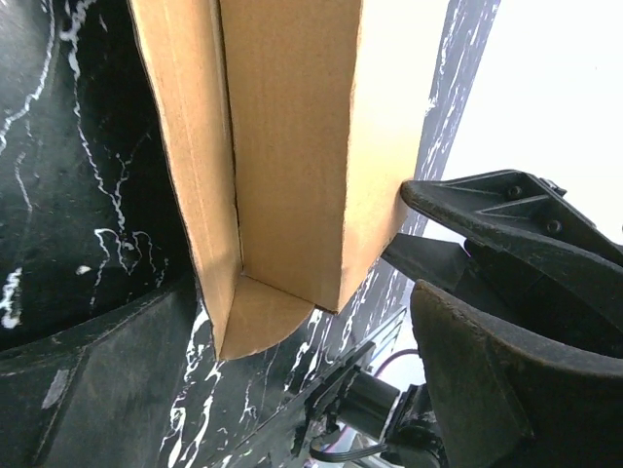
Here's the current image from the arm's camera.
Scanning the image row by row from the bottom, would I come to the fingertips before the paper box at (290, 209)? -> Yes.
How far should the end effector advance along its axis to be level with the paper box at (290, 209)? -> That'd be 0.015 m.
